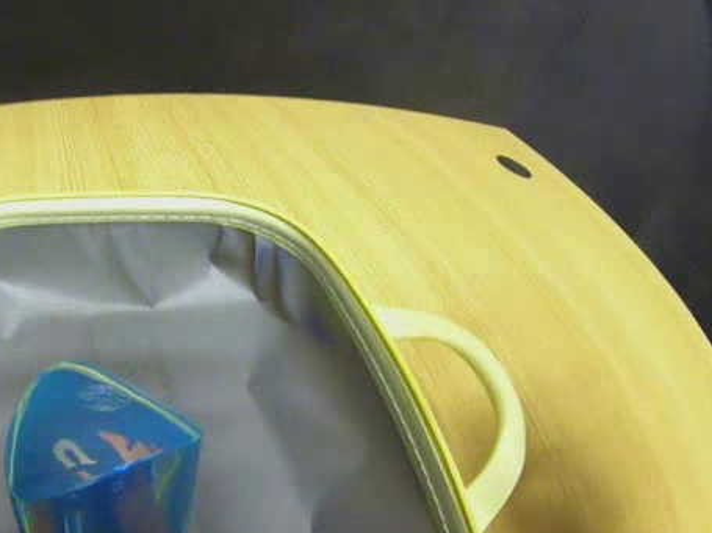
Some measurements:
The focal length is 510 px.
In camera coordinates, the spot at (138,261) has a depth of 278 mm.
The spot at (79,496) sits 66 mm from the camera.
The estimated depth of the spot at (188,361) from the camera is 263 mm.
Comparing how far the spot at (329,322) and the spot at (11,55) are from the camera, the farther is the spot at (11,55).
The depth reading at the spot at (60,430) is 76 mm.
